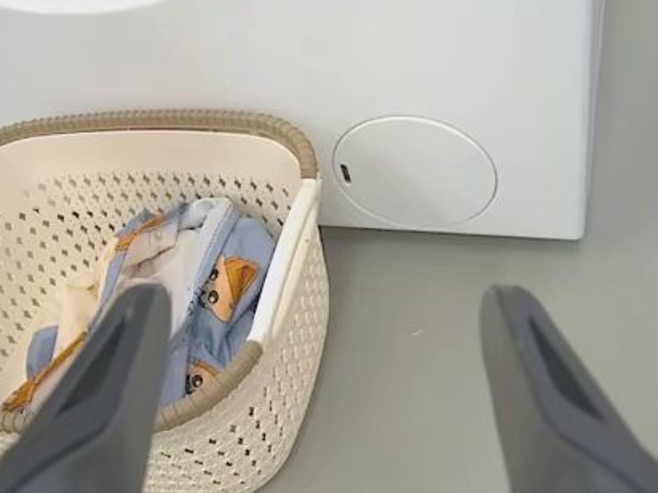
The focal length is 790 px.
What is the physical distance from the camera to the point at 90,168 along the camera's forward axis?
1.777ft

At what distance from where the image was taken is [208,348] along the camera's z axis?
45.8 centimetres

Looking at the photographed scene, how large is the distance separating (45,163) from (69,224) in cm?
5.4

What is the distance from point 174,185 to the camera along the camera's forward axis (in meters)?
0.532

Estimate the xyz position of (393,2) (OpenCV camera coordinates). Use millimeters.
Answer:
(32, -123, 392)

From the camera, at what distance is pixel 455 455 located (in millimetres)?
456

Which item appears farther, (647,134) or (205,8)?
(647,134)

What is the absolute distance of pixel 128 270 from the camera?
47.2 cm

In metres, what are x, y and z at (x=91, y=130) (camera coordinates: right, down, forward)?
(-0.158, -0.077, 0.518)

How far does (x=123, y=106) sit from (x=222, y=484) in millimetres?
246

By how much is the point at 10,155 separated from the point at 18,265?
0.083 meters

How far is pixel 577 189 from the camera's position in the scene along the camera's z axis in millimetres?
465

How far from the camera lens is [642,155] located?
22.05 inches

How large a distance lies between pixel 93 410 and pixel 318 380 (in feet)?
1.403

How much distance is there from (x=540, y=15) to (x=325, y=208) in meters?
0.212

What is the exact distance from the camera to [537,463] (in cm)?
8.6

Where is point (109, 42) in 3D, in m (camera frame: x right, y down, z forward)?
(-0.133, -0.124, 0.467)

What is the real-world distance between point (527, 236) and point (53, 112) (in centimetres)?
32.8

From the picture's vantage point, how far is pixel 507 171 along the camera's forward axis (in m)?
0.467
